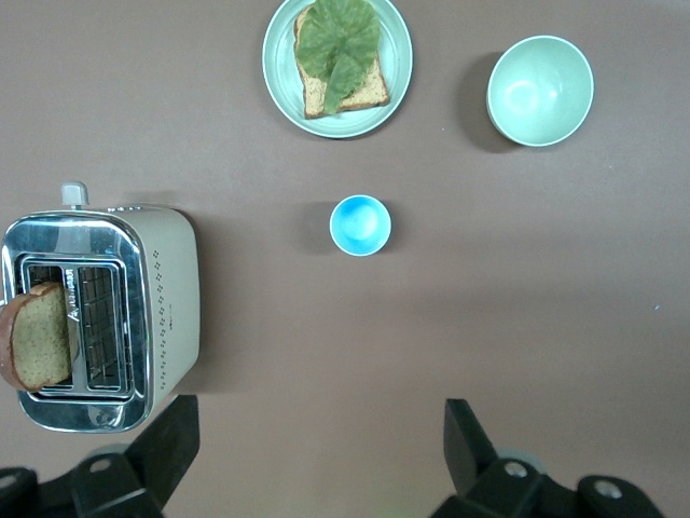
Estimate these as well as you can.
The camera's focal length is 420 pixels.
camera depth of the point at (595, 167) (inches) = 24
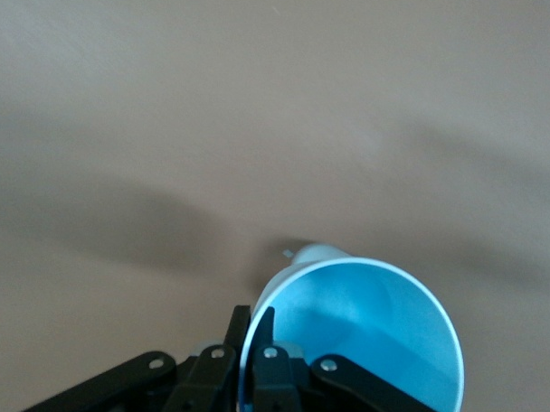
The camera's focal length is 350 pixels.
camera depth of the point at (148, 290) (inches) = 14
